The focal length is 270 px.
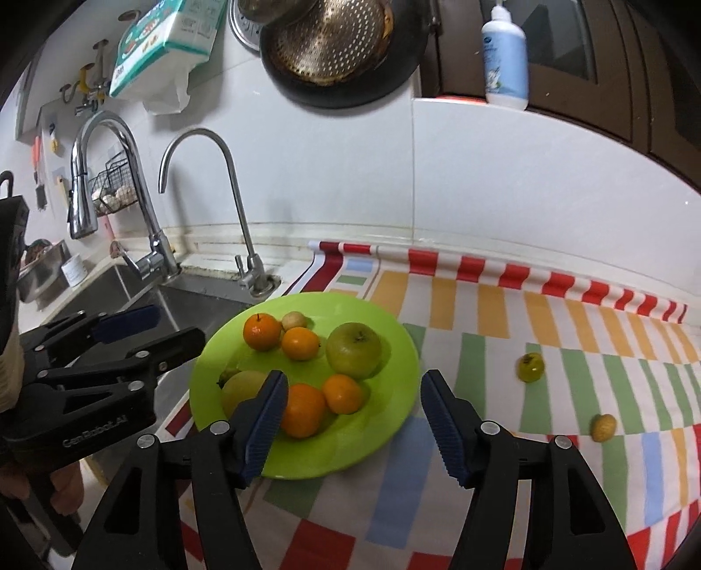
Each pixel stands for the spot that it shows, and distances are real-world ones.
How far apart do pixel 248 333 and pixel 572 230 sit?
0.43m

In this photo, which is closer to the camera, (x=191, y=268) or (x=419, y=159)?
(x=419, y=159)

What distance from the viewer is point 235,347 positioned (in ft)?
0.88

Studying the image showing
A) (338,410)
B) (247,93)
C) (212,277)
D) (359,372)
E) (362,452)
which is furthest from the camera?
(212,277)

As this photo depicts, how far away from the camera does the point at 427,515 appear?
138 millimetres

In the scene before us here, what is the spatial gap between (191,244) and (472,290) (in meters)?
0.58

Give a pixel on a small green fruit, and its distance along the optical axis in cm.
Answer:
[531,367], 20.8 cm

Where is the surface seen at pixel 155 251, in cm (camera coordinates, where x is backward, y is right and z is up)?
(-44.5, -41.3, 10.3)

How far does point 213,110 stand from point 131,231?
1.940 feet

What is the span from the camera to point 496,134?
9.90 inches

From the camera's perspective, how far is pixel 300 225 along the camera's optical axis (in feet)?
1.41

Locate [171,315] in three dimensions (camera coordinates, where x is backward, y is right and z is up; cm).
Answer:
(-38.9, -31.5, -2.3)

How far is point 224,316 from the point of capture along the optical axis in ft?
1.23

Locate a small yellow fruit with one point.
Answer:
(603, 427)

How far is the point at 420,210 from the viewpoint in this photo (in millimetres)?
351

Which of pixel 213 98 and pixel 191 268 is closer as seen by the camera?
pixel 213 98

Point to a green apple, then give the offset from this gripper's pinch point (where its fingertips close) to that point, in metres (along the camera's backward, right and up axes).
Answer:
[354, 351], offset (-0.087, -0.001, -0.004)

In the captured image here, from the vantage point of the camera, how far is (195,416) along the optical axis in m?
0.19

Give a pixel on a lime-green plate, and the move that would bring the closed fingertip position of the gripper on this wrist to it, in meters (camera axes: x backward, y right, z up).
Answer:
(385, 394), offset (-0.085, 0.025, -0.041)

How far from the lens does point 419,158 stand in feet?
1.01

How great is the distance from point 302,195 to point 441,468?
1.305 ft
